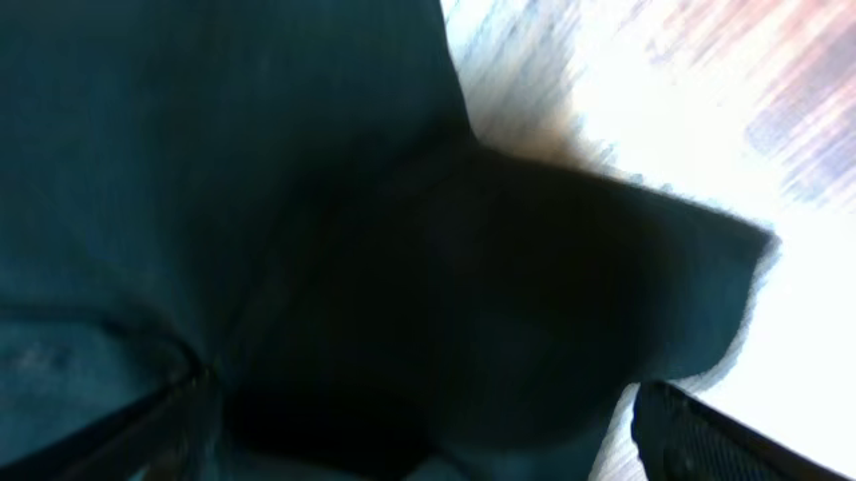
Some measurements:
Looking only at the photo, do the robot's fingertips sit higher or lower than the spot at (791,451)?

higher

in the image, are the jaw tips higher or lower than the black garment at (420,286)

lower

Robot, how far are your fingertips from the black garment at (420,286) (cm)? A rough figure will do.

~5 cm

